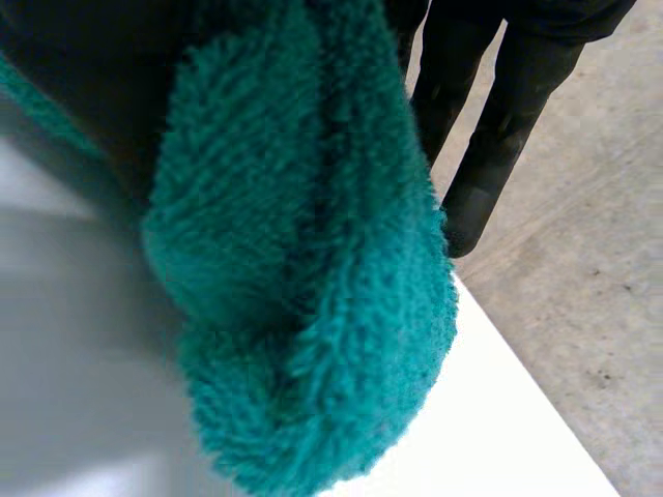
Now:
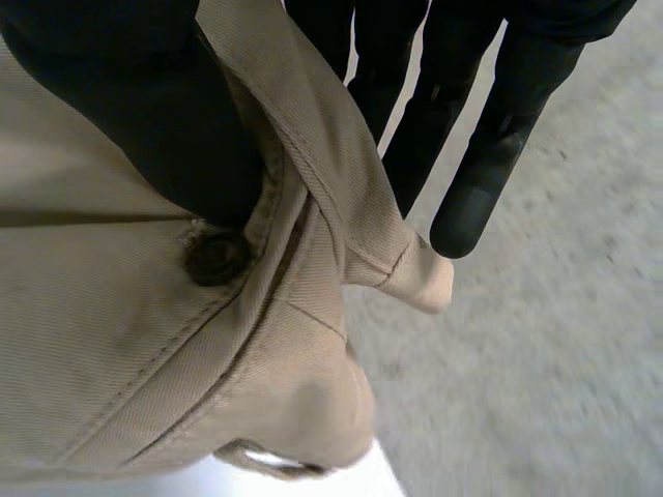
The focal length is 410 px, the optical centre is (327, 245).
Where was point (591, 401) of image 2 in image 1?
out of view
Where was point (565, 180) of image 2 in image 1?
out of view
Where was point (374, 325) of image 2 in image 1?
[569, 330]
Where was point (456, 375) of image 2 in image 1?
out of view
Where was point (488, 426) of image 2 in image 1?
out of view
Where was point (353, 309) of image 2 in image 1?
[539, 313]
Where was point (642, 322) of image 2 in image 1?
out of view
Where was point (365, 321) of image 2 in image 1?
[556, 326]
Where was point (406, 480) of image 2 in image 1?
out of view
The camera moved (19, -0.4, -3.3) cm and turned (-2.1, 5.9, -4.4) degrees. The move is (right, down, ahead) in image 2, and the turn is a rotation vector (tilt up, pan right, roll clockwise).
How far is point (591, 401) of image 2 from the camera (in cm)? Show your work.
Same point in image 1: out of view, so can't triangulate
Estimated depth ~ 49.2 cm
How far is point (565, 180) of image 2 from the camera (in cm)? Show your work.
Same point in image 1: out of view, so can't triangulate
Estimated depth ~ 54.0 cm
